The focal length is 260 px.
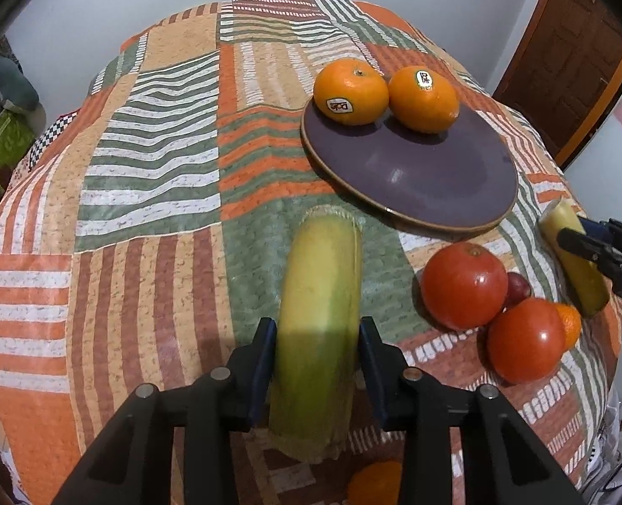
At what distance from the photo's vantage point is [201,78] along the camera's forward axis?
0.247 m

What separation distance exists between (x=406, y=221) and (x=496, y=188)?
0.324 feet

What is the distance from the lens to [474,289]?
0.344ft

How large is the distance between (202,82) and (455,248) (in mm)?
314

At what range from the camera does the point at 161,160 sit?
18.6cm

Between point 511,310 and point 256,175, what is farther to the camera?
point 256,175

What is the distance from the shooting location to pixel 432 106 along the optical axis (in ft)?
0.550

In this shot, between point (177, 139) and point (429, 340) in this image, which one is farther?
point (177, 139)

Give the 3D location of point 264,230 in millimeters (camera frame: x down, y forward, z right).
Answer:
(-13, 153, -28)

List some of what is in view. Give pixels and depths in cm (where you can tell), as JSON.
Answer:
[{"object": "patchwork striped cloth", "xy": [148, 197], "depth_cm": 16.6}, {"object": "purple plate", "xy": [407, 176], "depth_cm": 17.8}, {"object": "wooden door", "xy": [573, 61]}]

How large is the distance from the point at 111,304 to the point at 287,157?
152 millimetres

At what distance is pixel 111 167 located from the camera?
0.161 metres

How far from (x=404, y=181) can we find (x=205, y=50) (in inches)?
13.02

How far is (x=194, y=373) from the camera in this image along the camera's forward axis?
10.9 centimetres

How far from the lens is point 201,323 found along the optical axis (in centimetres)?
12.2

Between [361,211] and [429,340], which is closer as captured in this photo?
[429,340]

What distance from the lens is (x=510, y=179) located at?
0.563 feet

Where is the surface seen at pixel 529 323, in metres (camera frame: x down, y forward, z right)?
(0.034, 0.092, 0.107)
